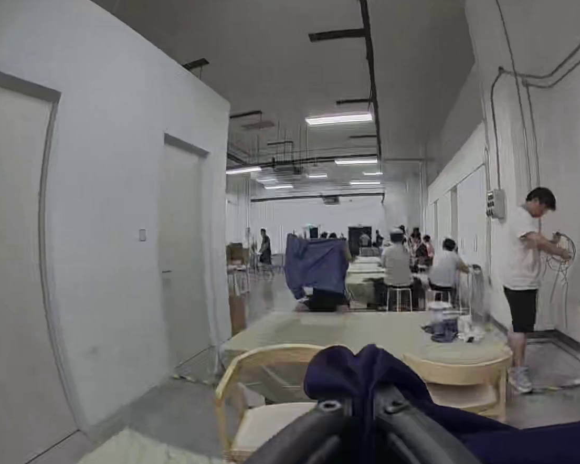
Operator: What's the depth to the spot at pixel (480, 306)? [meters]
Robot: about 3.80 m
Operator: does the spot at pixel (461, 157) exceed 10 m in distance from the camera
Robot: no
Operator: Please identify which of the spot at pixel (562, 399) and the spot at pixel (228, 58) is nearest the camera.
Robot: the spot at pixel (562, 399)
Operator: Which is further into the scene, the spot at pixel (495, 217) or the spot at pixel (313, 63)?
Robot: the spot at pixel (313, 63)
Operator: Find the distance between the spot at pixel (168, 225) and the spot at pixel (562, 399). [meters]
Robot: about 3.80 m
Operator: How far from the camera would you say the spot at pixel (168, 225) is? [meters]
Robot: about 2.87 m
